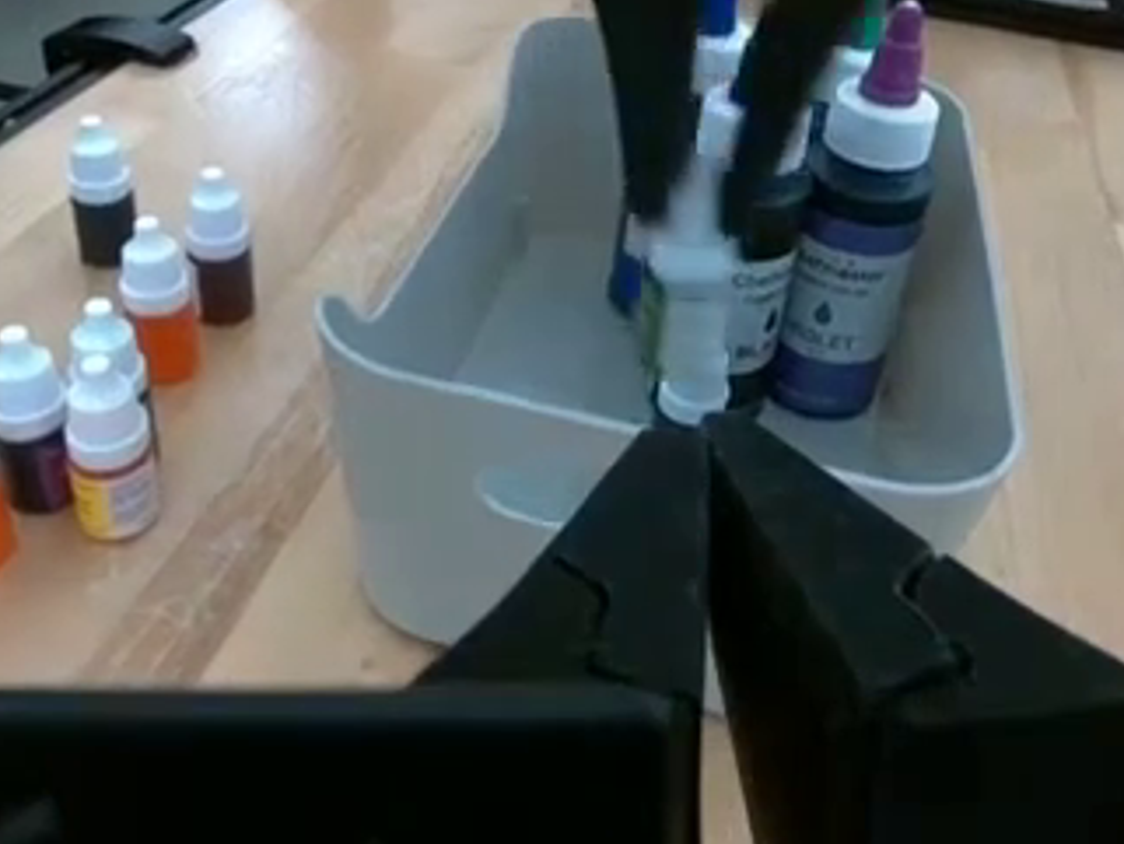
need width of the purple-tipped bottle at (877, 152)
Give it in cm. Roughly 2.9 cm.
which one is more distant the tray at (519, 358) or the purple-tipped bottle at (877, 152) The more distant is the tray.
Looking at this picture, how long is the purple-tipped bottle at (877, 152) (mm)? About 119 mm, I think.
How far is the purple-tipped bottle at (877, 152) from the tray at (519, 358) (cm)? Estimated: 12.3 cm.
